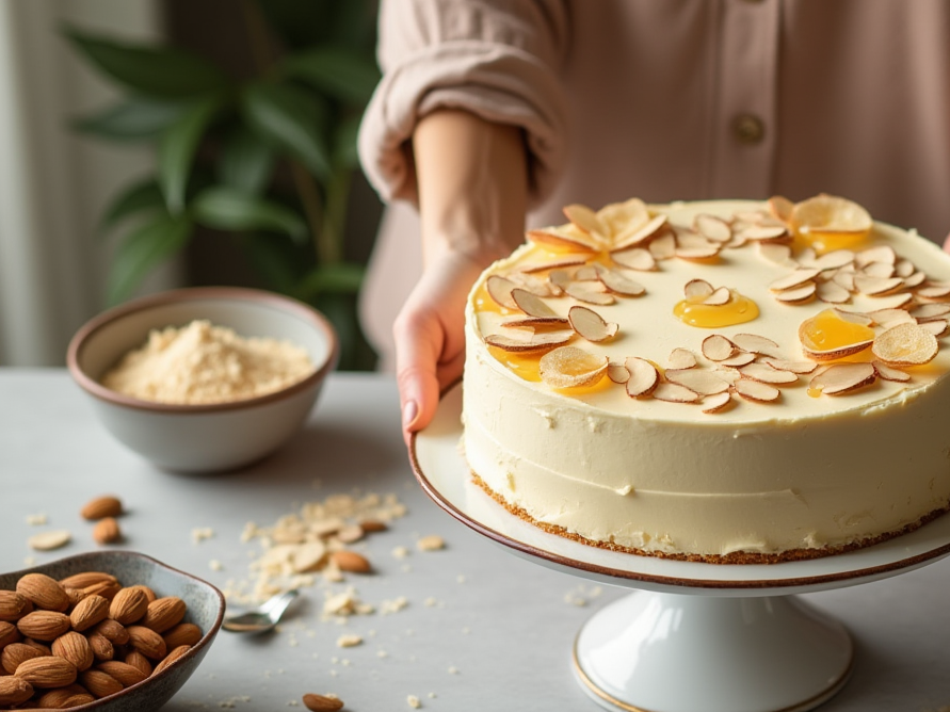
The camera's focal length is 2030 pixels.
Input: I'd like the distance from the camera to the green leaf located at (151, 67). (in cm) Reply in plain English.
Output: Seen from the camera, the green leaf located at (151, 67) lies at a depth of 157.3 centimetres.
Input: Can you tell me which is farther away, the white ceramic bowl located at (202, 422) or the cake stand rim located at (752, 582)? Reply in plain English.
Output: Comparing how far the white ceramic bowl located at (202, 422) and the cake stand rim located at (752, 582) are from the camera, the farther is the white ceramic bowl.
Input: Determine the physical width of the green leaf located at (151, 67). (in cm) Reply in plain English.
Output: The real width of the green leaf located at (151, 67) is roughly 3.8 centimetres.
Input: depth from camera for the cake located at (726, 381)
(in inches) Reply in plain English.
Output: The camera sees the cake located at (726, 381) at a depth of 33.8 inches.
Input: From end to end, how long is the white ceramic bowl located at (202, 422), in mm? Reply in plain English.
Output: The longest visible dimension of the white ceramic bowl located at (202, 422) is 135 millimetres.
